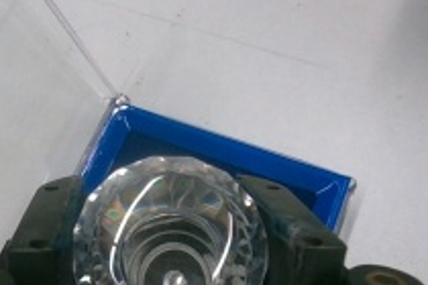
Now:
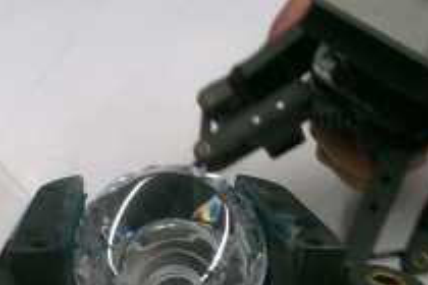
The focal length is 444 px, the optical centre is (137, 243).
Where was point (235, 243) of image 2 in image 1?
moved
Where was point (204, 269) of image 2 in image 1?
moved
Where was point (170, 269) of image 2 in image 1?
moved
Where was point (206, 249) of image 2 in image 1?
moved
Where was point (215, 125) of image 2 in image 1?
moved
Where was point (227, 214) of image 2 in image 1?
moved
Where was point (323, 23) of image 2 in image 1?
moved
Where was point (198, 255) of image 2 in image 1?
moved
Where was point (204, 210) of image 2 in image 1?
moved
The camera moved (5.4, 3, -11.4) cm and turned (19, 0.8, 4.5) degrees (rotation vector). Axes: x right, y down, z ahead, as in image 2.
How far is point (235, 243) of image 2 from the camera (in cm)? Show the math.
Same point in image 1: it moved, so can't triangulate
Depth by eye ≈ 9.3 cm
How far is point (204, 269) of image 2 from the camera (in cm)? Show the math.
Same point in image 1: it moved, so can't triangulate
Depth by eye ≈ 9.2 cm
